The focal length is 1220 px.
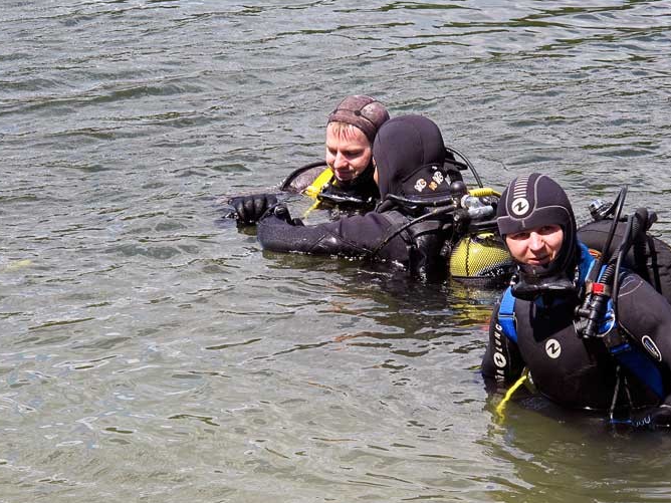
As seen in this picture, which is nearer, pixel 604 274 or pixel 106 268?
pixel 604 274

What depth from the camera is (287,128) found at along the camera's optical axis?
10955 mm

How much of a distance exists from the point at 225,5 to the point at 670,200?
7449 millimetres

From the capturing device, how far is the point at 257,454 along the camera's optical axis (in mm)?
5382

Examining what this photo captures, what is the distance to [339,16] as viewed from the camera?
14.1 metres

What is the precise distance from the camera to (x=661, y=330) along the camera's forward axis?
4876mm

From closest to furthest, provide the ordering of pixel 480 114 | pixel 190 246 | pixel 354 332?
pixel 354 332
pixel 190 246
pixel 480 114

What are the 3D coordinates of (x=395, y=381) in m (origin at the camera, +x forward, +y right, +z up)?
(6.17, 0.30, -0.66)

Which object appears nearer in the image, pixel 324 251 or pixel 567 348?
pixel 567 348

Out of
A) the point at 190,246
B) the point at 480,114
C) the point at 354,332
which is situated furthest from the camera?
the point at 480,114

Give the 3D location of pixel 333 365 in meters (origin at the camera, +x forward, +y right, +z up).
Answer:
(6.39, -0.01, -0.60)

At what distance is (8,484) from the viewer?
202 inches

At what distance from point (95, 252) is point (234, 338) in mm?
1810

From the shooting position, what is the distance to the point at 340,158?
8.31 meters

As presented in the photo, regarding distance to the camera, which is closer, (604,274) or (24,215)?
(604,274)

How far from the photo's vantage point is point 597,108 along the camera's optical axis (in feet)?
36.1

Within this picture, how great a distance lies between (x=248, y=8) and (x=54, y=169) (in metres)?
5.17

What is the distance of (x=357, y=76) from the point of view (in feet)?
39.9

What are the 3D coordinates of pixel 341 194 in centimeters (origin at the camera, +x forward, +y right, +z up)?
(848, 4, 40)

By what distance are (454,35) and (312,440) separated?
8.60 meters

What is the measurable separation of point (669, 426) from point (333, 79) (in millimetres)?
7448

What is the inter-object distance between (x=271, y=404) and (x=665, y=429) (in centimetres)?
186

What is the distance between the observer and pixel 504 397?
569cm
